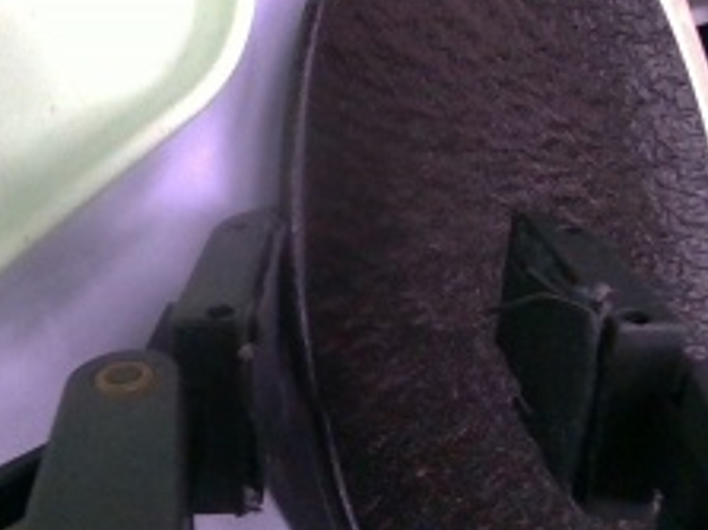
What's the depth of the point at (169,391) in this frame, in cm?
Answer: About 6.3 cm
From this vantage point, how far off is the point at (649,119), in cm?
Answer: About 22.2 cm
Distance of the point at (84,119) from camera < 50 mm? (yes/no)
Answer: No
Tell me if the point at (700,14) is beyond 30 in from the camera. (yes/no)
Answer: Yes
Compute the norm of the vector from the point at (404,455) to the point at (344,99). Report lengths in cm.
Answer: About 6.4 cm
